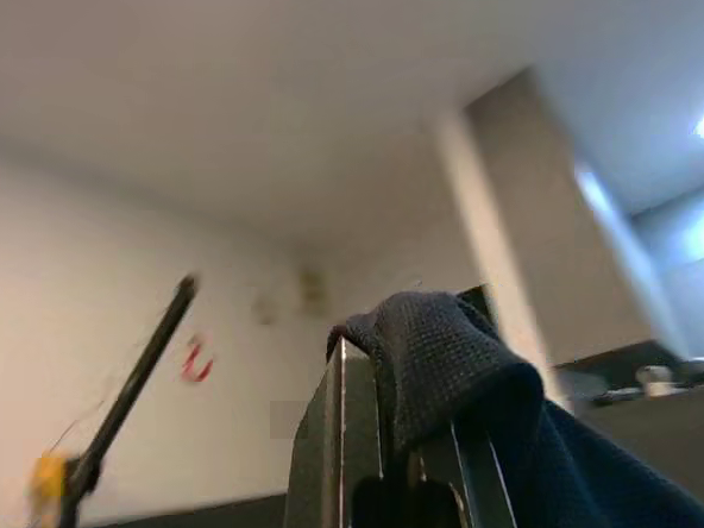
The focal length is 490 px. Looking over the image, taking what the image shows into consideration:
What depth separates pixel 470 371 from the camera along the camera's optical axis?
0.232ft

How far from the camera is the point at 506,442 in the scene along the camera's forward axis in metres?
0.076

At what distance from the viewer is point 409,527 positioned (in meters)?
0.065

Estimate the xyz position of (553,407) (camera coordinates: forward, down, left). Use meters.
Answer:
(0.104, 0.031, -0.043)

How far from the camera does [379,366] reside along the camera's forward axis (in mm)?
83

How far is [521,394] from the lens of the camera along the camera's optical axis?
7.3 centimetres

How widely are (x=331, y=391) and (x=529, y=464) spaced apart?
0.034m

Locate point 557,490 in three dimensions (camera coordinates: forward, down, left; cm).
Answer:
(7.8, 3.7, -3.3)

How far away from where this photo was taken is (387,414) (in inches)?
3.03

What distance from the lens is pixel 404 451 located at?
0.229 feet

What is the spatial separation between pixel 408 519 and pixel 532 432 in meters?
0.023

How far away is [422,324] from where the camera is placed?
0.081 metres

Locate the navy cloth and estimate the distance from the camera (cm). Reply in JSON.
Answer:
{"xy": [453, 364], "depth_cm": 7.3}

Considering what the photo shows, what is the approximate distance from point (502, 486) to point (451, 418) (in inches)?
0.45

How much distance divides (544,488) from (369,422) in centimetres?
3.1
